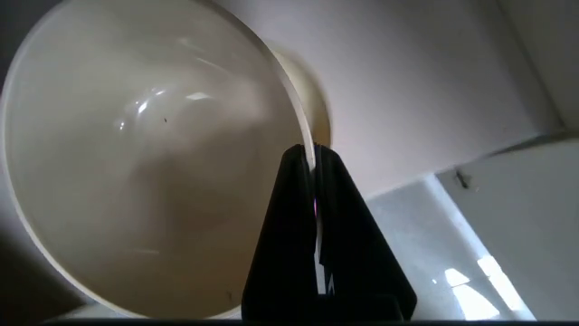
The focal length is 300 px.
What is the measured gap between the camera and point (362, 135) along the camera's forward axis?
230mm

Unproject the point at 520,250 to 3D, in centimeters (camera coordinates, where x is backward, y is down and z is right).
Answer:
(-36.4, 10.9, 28.9)

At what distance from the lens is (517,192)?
0.953 ft

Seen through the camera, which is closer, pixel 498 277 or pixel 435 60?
pixel 435 60

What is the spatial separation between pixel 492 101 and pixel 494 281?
20.86 inches

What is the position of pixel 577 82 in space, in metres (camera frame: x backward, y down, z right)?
(-0.170, -0.046, 0.168)

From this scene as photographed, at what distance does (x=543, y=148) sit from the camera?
21.7 cm

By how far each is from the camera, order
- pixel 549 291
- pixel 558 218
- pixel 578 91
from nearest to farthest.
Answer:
pixel 578 91 → pixel 558 218 → pixel 549 291

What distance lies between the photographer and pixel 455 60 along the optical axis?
20.9cm

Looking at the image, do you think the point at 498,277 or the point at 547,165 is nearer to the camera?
the point at 547,165

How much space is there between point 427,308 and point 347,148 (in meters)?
0.532

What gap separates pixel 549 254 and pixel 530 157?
0.467ft

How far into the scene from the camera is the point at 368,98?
0.226 metres

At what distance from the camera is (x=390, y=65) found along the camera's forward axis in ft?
0.731

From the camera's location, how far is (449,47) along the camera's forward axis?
211 millimetres

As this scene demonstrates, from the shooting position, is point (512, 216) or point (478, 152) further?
point (512, 216)

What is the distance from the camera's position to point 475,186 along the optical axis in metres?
0.383

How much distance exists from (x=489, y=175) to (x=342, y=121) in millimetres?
207

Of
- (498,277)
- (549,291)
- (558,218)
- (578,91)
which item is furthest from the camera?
(498,277)

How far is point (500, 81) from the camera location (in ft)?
0.670

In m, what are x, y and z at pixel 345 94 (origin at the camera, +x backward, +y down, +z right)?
(-0.234, -0.054, 0.045)

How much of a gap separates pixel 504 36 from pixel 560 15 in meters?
0.039

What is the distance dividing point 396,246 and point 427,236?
0.214 ft
